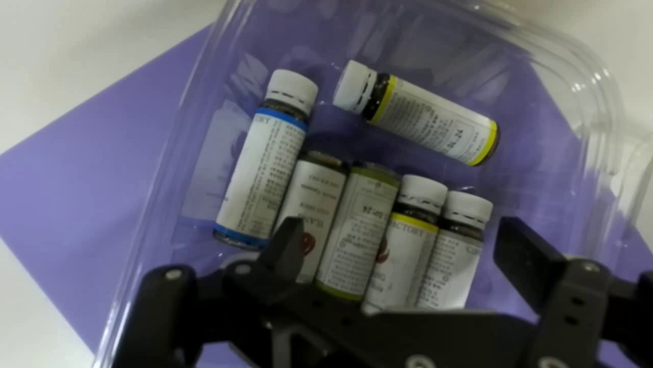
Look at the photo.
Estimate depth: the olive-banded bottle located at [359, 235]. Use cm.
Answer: The camera is separated from the olive-banded bottle located at [359, 235] by 15.9 centimetres.
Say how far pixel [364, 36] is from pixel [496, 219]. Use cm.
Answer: As the crow flies, pixel [364, 36] to pixel [496, 219] is 11.7 centimetres.
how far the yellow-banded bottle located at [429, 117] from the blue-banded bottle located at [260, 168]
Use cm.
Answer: Going straight from the yellow-banded bottle located at [429, 117] to the blue-banded bottle located at [260, 168] covers 7.9 centimetres.
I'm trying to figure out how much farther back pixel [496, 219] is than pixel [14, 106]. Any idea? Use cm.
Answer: Relative to pixel [14, 106], pixel [496, 219] is further back by 3.3 centimetres.
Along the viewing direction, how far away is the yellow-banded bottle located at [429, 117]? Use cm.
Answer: The yellow-banded bottle located at [429, 117] lies at roughly 17.1 centimetres from the camera.
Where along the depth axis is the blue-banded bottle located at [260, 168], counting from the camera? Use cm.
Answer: The image puts the blue-banded bottle located at [260, 168] at a depth of 15.6 centimetres.
